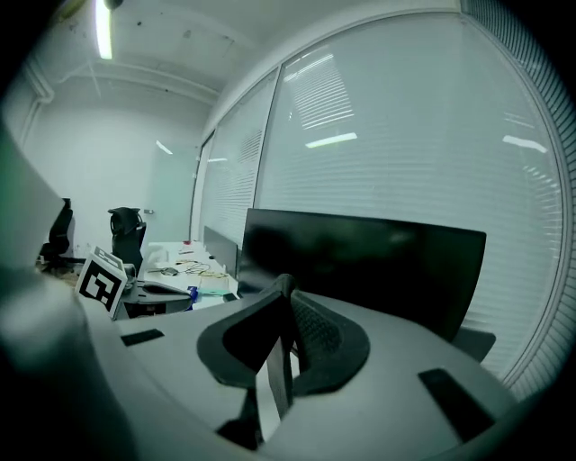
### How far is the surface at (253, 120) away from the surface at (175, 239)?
8.2 feet.

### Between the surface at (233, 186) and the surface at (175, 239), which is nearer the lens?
The surface at (233, 186).

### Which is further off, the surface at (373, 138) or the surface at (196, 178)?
The surface at (196, 178).

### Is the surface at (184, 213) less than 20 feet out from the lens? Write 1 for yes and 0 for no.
1

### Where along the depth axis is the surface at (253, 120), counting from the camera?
2.7 feet.

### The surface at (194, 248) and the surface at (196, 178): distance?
5.5 feet.

